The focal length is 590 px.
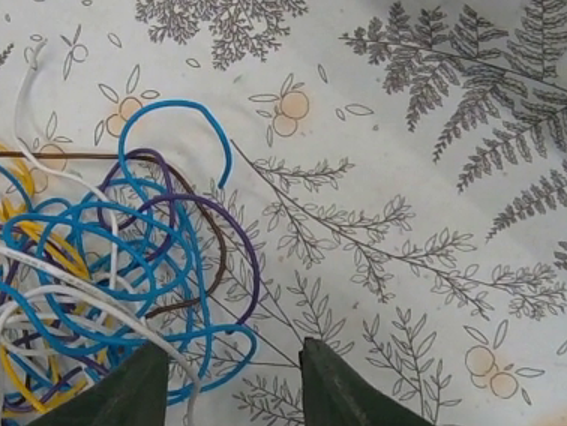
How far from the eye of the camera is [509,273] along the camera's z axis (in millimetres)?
192

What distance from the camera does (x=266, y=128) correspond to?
21.1cm

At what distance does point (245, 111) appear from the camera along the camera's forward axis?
21.3 cm

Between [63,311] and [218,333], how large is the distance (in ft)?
0.175

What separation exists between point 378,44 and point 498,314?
98 mm

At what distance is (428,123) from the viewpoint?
20.2cm

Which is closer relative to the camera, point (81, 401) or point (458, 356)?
point (81, 401)

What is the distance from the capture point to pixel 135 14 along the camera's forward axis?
22.4cm

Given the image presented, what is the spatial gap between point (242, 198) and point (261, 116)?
30 mm

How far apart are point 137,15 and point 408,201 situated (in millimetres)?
121

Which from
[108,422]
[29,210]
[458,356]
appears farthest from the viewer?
[29,210]

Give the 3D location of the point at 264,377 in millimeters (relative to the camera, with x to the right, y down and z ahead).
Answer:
(-7, 57, 200)

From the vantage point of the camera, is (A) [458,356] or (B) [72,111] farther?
(B) [72,111]

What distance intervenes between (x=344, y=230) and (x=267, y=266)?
0.029m

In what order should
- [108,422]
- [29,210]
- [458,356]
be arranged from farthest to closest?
[29,210]
[458,356]
[108,422]

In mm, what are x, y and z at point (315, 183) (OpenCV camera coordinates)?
(11, -10, 205)

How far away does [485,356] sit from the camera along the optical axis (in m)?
0.190

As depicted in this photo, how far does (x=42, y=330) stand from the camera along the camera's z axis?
7.06 inches

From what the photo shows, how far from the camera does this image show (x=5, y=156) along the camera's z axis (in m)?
0.212

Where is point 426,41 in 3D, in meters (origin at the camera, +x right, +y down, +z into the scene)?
(0.047, -0.056, 0.205)

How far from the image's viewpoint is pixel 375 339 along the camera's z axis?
0.196 m

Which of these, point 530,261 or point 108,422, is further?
point 530,261

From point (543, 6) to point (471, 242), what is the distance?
2.99 inches
